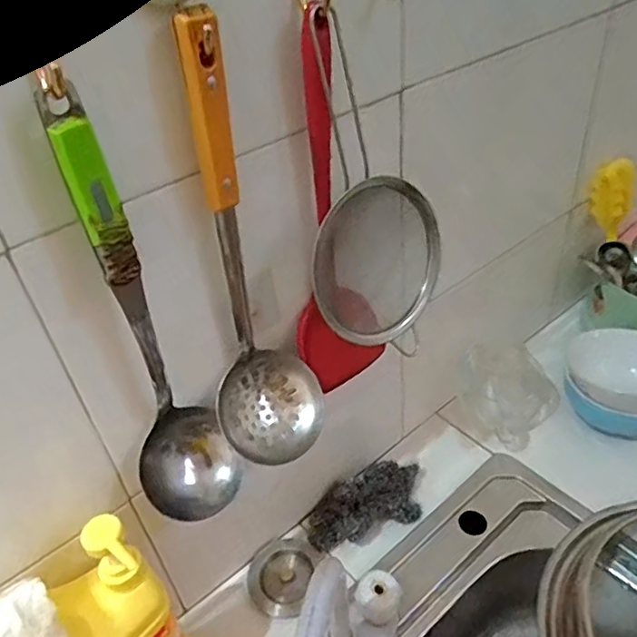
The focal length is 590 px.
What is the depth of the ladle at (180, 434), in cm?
40.3
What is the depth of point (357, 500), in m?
0.677
